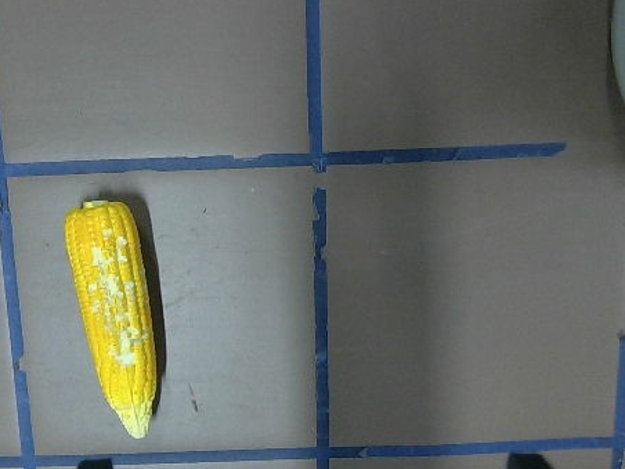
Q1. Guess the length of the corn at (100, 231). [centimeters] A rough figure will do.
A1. 19

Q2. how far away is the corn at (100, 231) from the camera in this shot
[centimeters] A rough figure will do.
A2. 46

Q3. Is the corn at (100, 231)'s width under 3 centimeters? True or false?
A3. false

